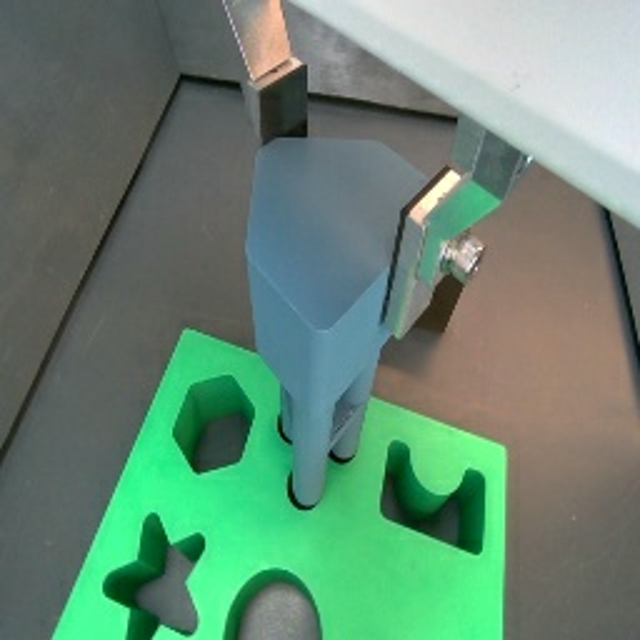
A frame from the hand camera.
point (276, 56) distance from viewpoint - 14.1 cm.
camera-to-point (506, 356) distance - 33.6 cm.
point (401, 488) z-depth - 27.2 cm.
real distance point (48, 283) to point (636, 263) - 53.0 cm.
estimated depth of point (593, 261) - 38.1 cm.
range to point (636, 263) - 36.4 cm.
